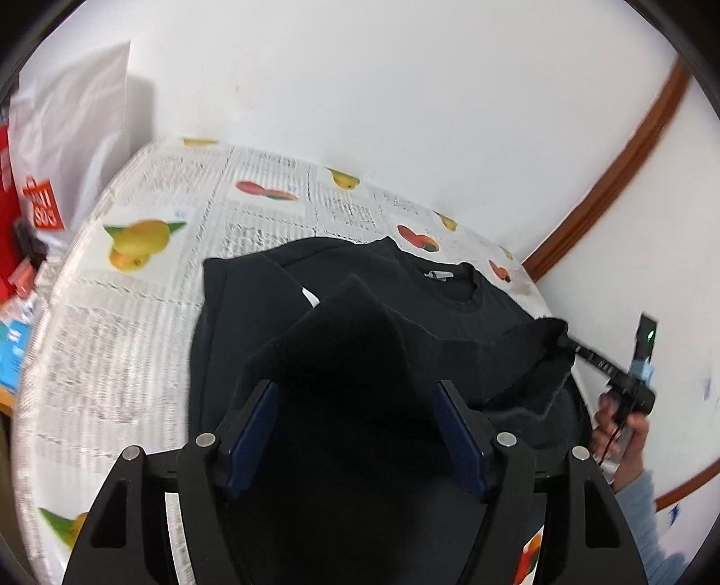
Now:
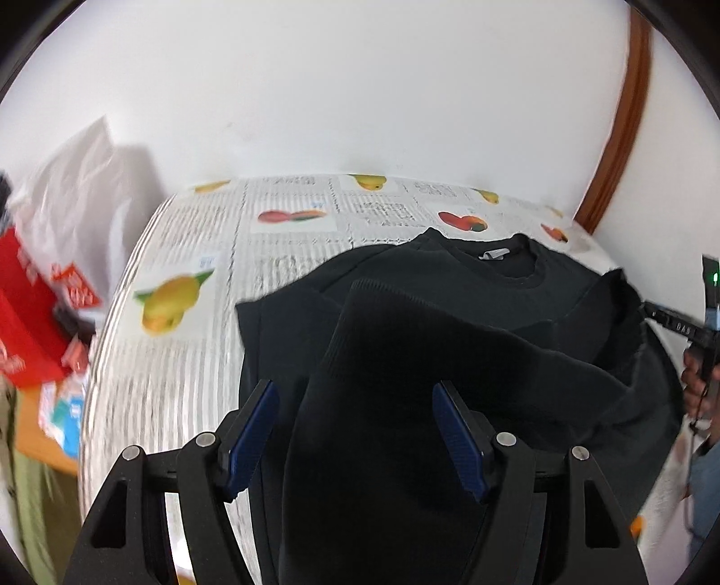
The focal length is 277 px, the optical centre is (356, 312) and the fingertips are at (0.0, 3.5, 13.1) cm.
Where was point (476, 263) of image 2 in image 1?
[421, 278]
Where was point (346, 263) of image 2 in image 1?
[308, 248]
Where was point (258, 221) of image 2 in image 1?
[235, 188]
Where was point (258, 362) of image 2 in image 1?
[214, 317]
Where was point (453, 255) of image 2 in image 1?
[403, 266]
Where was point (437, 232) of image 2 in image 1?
[392, 242]
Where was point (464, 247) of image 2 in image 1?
[414, 262]
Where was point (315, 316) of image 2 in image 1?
[273, 287]
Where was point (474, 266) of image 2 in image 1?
[419, 281]
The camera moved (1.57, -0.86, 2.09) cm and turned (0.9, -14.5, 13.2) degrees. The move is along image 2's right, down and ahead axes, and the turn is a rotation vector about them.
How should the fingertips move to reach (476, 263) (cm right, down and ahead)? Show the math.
Same point in image 1: (421, 278)
Lens distortion: too large to triangulate
Depth ≈ 27.9 cm
Right of the camera ≈ 13.1 cm
Down from the camera ≈ -5.4 cm
Offset = (right, down, depth) - fingertips = (13.1, -5.4, 27.9) - (0.0, 3.5, 13.1) = (13.1, -8.9, 14.8) cm
Between the fingers? no
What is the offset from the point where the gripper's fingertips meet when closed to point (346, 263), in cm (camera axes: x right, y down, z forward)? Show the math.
Same point in image 1: (308, 248)
Lens distortion: too large to triangulate
Depth ≈ 24.4 cm
Right of the camera = (x - centre x) × depth / focal length = (346 - 356) × 24.4 / 277 = -0.9 cm
Down from the camera = (y - centre y) × depth / focal length = (263 - 312) × 24.4 / 277 = -4.3 cm
Offset = (right, down, depth) - fingertips = (-0.9, -4.3, 24.4) - (0.0, 3.5, 13.1) = (-0.9, -7.8, 11.3) cm
Between the fingers? no
